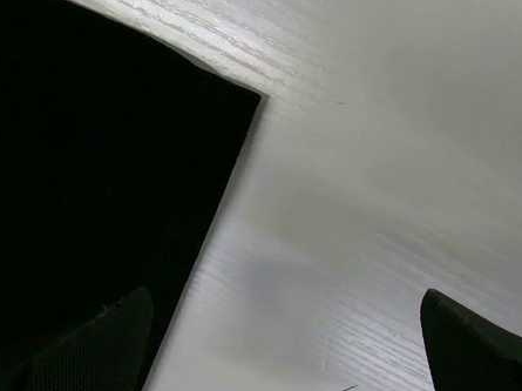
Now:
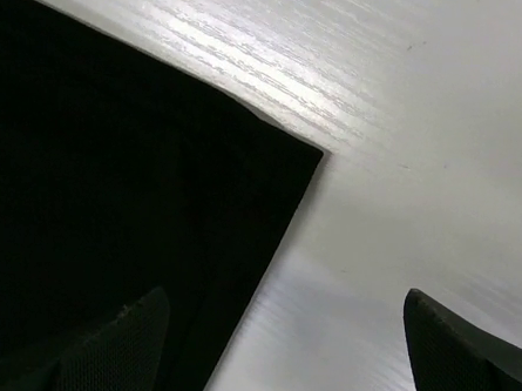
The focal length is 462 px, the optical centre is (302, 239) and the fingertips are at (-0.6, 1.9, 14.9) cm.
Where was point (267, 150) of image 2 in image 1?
[201, 96]
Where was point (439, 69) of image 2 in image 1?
[368, 1]
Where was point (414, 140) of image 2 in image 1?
[348, 75]
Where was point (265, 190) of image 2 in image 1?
[204, 138]
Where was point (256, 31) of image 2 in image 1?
out of view
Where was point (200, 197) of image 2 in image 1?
[134, 151]
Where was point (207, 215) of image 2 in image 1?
[144, 169]
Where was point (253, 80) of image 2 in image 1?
[179, 20]
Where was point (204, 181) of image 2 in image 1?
[137, 133]
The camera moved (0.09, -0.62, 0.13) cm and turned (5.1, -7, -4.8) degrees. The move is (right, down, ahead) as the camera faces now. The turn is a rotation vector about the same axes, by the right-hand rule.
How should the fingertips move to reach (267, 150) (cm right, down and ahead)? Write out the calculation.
Same point in image 1: (201, 96)
Lens distortion: small, but there's too little parallax to triangulate reliably
Depth by eye ≈ 18.1 cm
Right of the camera = (x - centre x) · depth / focal length = (267 - 302) · 18.1 / 462 = -1.4 cm
Down from the camera = (y - centre y) · depth / focal length = (150 - 239) · 18.1 / 462 = -3.5 cm
Offset = (right, down, depth) - fingertips = (-1.4, -3.5, 18.1) - (-0.6, 1.9, 14.9) = (-0.8, -5.4, 3.2) cm
Would the fingertips close on that exact spot? no
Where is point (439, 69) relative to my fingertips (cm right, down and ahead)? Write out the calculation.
Same point in image 1: (368, 1)
Lens distortion: small, but there's too little parallax to triangulate reliably
Depth by eye ≈ 16.0 cm
Right of the camera = (x - centre x) · depth / focal length = (439 - 302) · 16.0 / 462 = 4.7 cm
Down from the camera = (y - centre y) · depth / focal length = (69 - 239) · 16.0 / 462 = -5.9 cm
Offset = (right, down, depth) - fingertips = (4.7, -5.9, 16.0) - (-0.6, 1.9, 14.9) = (5.3, -7.8, 1.1) cm
Would the fingertips close on that exact spot? no
